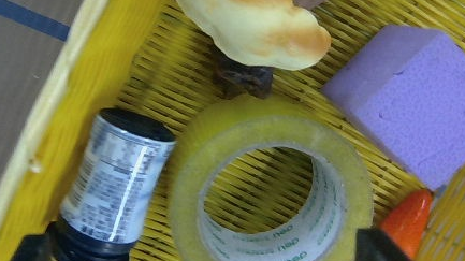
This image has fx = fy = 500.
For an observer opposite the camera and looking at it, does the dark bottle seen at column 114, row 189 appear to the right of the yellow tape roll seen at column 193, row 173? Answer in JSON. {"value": "yes"}
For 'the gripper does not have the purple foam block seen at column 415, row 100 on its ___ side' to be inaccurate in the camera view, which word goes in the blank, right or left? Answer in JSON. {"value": "right"}
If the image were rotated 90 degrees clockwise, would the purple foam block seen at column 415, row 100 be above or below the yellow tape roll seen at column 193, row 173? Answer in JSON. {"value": "below"}
